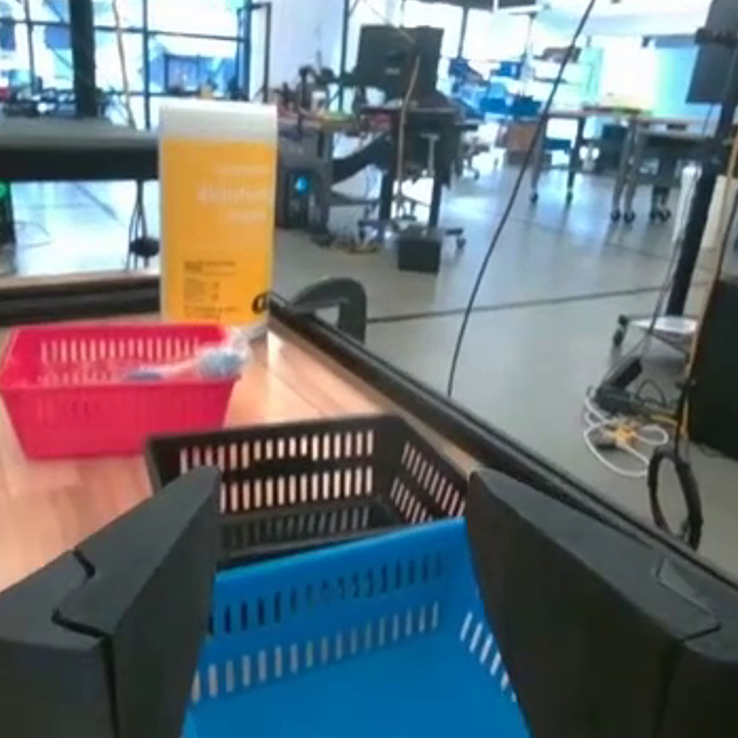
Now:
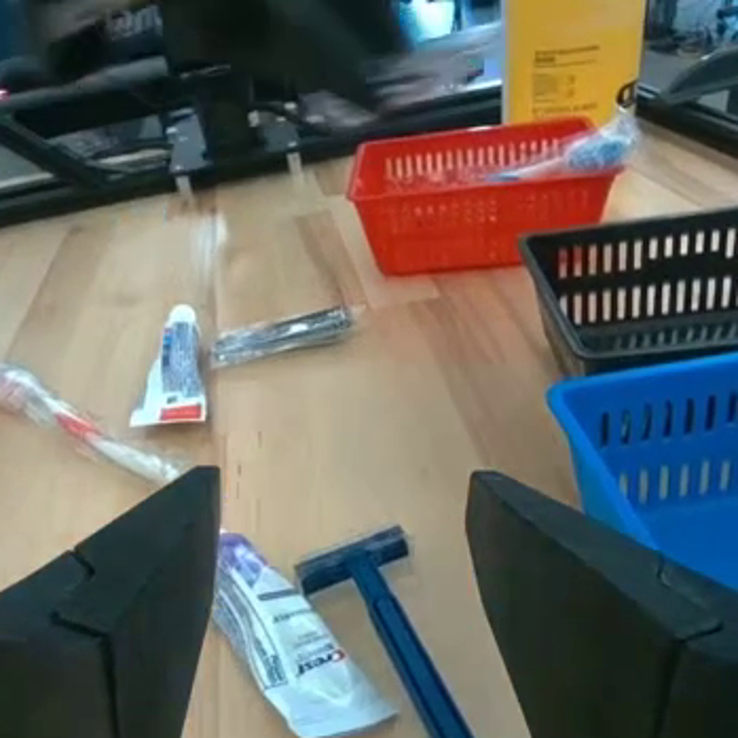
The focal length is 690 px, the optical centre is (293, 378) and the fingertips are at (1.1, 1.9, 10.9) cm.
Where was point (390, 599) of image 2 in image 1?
out of view
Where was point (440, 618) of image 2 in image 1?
out of view
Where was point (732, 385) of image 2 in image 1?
[292, 583]
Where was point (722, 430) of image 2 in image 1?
[287, 620]
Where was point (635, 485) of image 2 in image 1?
[223, 674]
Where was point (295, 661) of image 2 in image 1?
out of view
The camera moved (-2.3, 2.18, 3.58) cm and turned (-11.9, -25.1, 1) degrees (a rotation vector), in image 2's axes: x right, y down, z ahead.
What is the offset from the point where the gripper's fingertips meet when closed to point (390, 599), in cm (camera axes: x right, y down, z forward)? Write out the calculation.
Match in image 1: out of view, so can't triangulate
Estimated depth ≈ 21.9 cm
Right of the camera = (x - centre x) · depth / focal length = (390 - 293) · 21.9 / 690 = 3.1 cm
Down from the camera = (y - centre y) · depth / focal length = (599 - 378) · 21.9 / 690 = 7.0 cm
Offset = (right, down, depth) - fingertips = (3.1, 7.0, 21.9) - (1.1, 1.9, 10.9) = (2.0, 5.1, 11.0) cm
If I closed now, would that point be between the fingertips? no
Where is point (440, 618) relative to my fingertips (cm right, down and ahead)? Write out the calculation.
Match in image 1: out of view, so can't triangulate
Estimated depth ≈ 22.3 cm
Right of the camera = (x - centre x) · depth / focal length = (440 - 293) · 22.3 / 690 = 4.8 cm
Down from the camera = (y - centre y) · depth / focal length = (618 - 378) · 22.3 / 690 = 7.8 cm
Offset = (right, down, depth) - fingertips = (4.8, 7.8, 22.3) - (1.1, 1.9, 10.9) = (3.7, 5.9, 11.4) cm
If I closed now, would that point be between the fingertips? no
